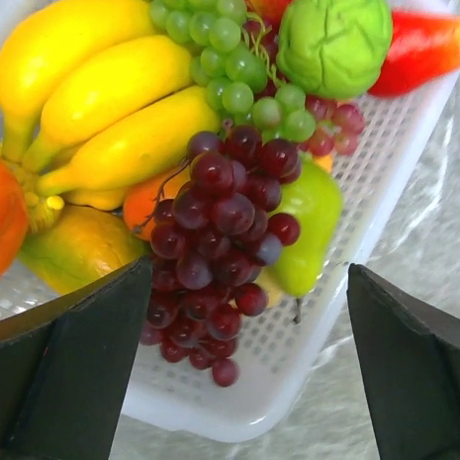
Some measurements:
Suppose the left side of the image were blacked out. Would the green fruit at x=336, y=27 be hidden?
no

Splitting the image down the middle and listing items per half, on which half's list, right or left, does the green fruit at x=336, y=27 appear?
right

